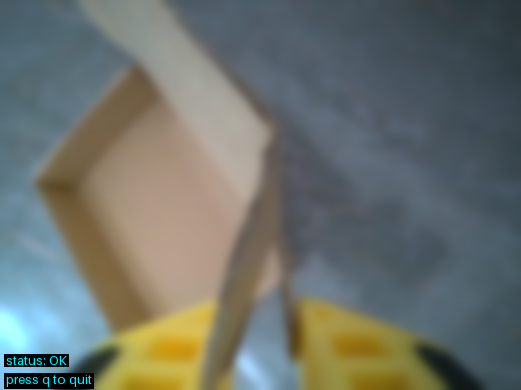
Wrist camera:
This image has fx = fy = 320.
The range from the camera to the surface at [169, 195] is 0.282 m.
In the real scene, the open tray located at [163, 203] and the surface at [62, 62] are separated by 0.208 m, point to point.
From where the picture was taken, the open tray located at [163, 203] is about 0.284 m away.
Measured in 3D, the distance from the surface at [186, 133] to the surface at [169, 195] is 0.056 m.
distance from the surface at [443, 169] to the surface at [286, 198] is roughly 0.110 m
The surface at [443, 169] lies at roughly 0.209 m from the camera.
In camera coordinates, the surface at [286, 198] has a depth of 0.245 m.
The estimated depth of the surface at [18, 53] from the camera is 0.368 m.
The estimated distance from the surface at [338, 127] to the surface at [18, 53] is 0.384 m.
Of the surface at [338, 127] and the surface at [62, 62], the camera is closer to the surface at [338, 127].
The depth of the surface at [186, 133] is 0.280 m.
